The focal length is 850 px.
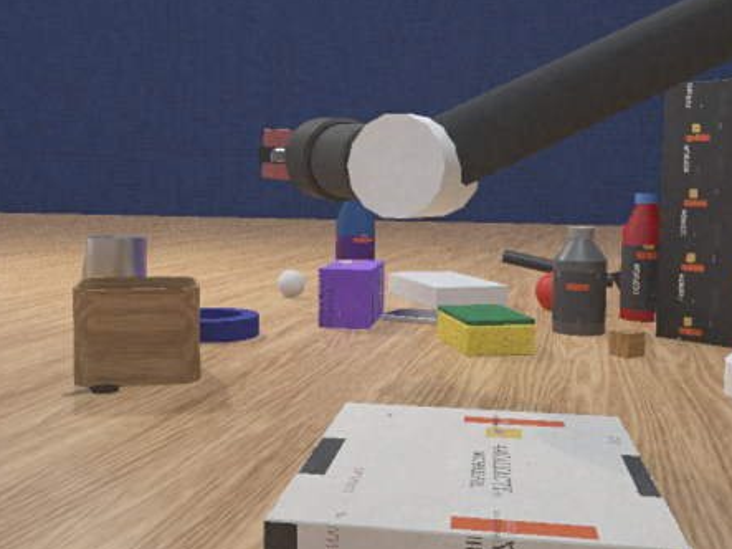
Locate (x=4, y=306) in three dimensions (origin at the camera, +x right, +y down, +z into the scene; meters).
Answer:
(-0.504, 0.045, 1.184)

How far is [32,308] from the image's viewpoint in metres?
1.172

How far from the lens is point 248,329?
953mm

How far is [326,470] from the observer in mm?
397

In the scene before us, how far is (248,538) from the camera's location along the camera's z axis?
1.364ft

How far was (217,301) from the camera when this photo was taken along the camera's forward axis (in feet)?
4.150

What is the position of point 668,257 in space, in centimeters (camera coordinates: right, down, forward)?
(34.8, -2.0, 99.1)

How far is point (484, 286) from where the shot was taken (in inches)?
48.22

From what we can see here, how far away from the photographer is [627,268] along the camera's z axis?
1.130 meters

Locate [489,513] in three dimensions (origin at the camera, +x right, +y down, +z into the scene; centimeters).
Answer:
(5.0, 9.6, 34.8)

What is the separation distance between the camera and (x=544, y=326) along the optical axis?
1.075 metres

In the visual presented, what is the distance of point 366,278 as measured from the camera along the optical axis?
1.027 metres

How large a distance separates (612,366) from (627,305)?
317 mm
